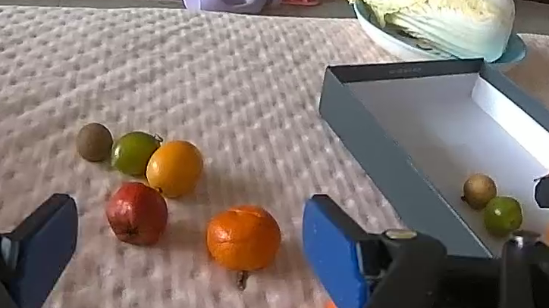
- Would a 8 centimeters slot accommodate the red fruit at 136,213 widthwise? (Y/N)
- Y
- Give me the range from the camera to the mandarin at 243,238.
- approximately 28.6 centimeters
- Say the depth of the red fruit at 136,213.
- approximately 29.7 centimeters
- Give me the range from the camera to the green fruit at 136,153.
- approximately 35.4 centimeters
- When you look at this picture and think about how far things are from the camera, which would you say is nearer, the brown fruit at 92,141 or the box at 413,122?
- the brown fruit
